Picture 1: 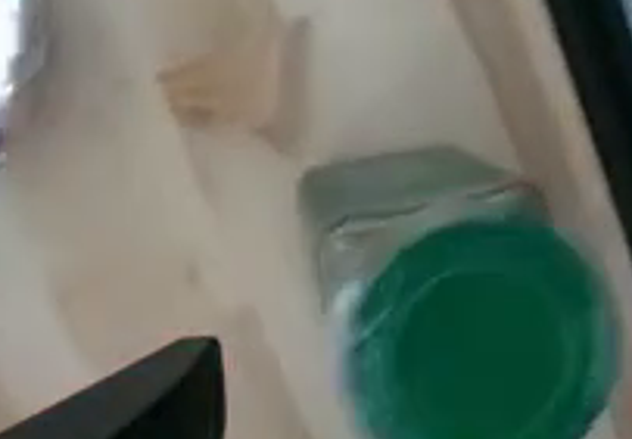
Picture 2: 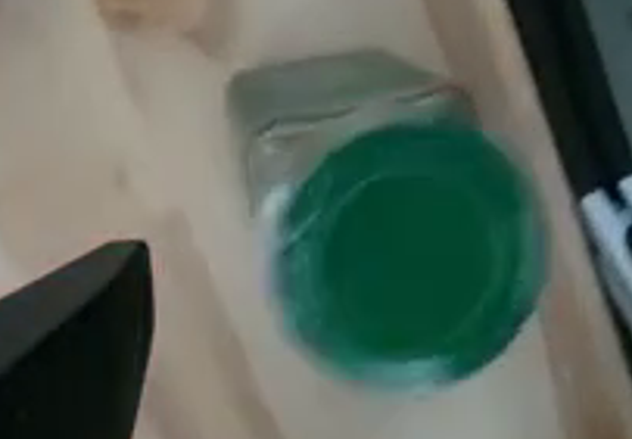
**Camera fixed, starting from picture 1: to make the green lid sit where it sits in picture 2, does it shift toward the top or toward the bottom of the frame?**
toward the top

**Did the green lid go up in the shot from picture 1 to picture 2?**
yes

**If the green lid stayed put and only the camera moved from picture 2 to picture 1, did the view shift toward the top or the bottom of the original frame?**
the top

